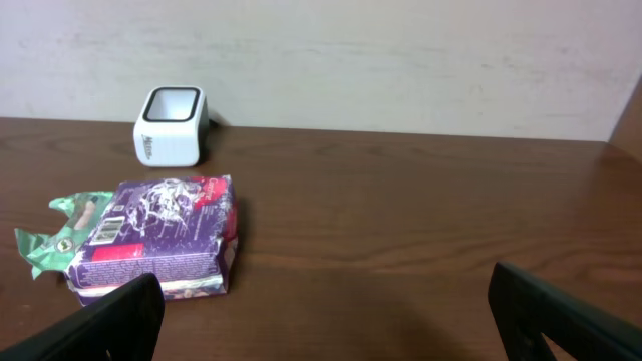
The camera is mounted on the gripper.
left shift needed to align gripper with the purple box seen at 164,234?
yes

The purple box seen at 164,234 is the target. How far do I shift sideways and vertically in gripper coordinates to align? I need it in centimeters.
12.9 centimeters to the left and 8.2 centimeters down

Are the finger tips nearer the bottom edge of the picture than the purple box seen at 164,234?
yes

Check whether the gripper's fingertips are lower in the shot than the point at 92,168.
yes

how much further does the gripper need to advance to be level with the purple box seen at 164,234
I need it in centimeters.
about 15.3 centimeters

